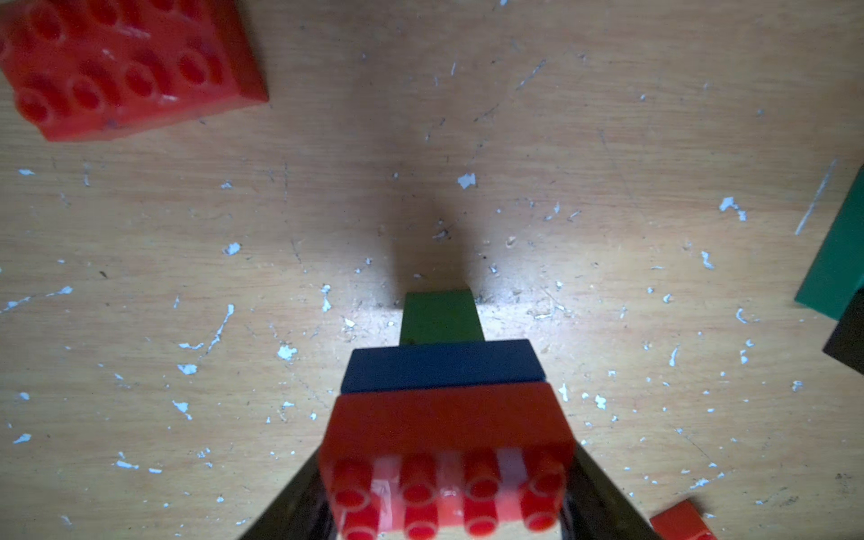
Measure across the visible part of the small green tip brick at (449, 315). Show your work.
Physical size ≈ 3.0 cm
Edges: (402, 319), (478, 314)
Size in the image = √((478 - 402)² + (319 - 314)²) = 76 px
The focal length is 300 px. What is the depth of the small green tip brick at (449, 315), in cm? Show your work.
Distance = focal length · physical size / size in the image = 300 · 3.0 / 76 = 11.8 cm
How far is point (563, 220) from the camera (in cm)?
13.0
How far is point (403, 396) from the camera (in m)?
0.08
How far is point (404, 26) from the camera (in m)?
0.10
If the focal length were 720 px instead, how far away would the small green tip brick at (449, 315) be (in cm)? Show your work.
Distance = focal length · physical size / size in the image = 720 · 3.0 / 76 = 28.4 cm
